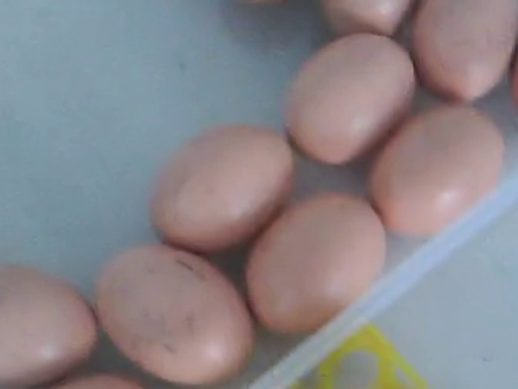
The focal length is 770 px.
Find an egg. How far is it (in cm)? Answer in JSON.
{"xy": [173, 314], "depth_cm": 25.6}
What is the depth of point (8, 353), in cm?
24.5
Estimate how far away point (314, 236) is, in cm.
26.9
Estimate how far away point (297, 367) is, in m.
0.24
